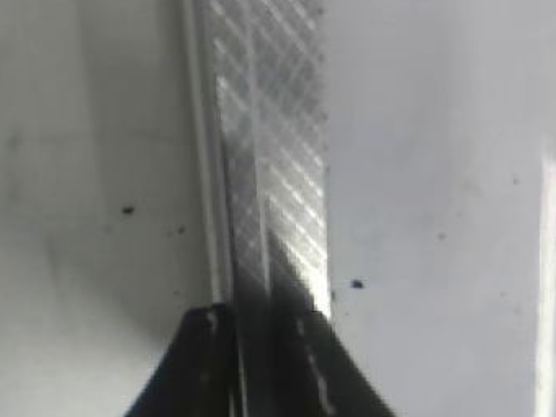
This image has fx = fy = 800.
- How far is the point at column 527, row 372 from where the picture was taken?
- Around 5.6 in.
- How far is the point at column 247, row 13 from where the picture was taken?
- Around 4.2 in.
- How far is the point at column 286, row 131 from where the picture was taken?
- Around 4.5 in.
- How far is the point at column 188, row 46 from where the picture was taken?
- Around 4.4 in.
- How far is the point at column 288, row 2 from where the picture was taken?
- Around 4.2 in.
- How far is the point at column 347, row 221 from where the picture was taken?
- Around 4.7 in.
